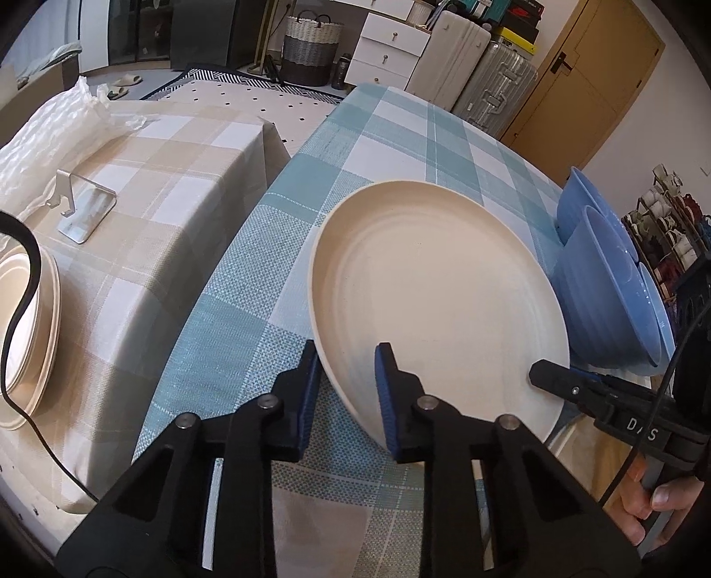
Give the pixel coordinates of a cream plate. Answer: (x=439, y=293)
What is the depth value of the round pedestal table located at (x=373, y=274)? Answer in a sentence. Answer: The camera can't see the round pedestal table from here.
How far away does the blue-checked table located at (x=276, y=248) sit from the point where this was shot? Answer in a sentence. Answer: From the lens, the blue-checked table located at (x=276, y=248) is about 18.0 cm away.
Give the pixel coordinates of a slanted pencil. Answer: I don't see the slanted pencil anywhere in the frame.
